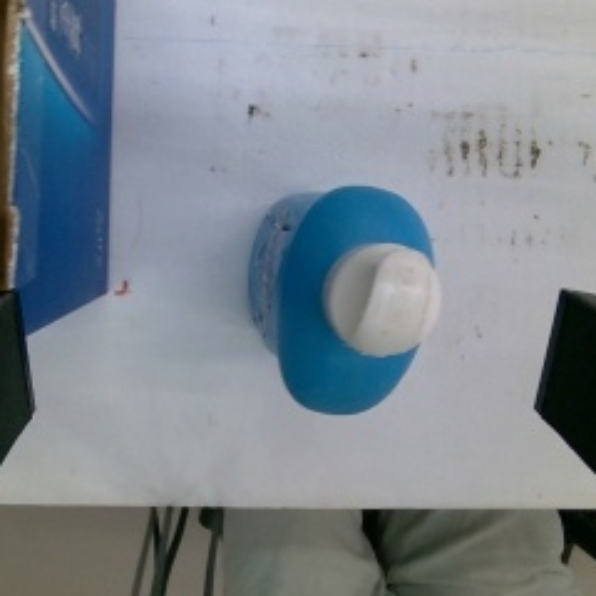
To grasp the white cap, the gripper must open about 3.1 cm.
